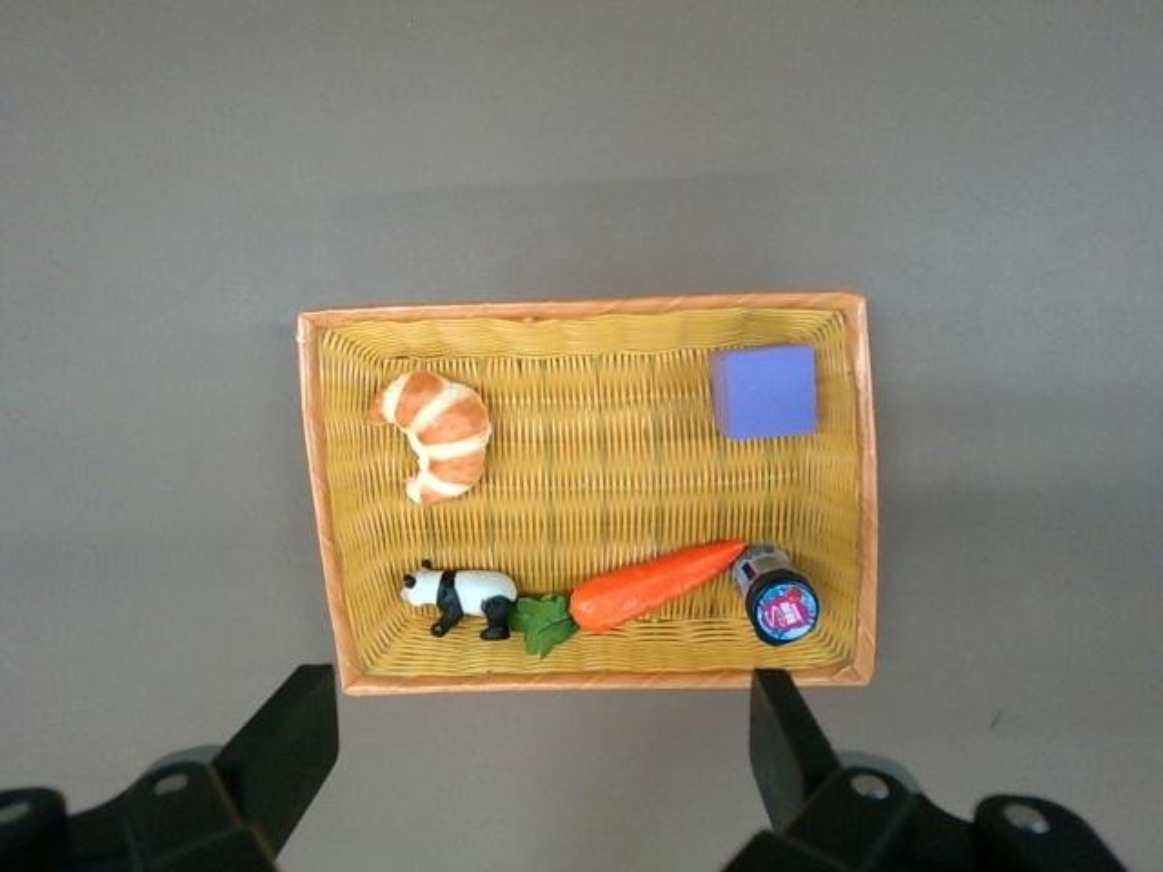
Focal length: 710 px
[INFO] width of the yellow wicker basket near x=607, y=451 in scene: 0.28 m
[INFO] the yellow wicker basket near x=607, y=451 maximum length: 0.40 m
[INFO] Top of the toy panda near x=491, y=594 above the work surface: 0.04 m
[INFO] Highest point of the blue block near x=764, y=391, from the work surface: 0.07 m
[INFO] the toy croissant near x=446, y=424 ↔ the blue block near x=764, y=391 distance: 0.22 m
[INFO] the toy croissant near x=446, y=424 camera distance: 0.51 m
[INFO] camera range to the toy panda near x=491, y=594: 0.54 m
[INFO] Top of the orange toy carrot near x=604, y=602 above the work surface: 0.04 m
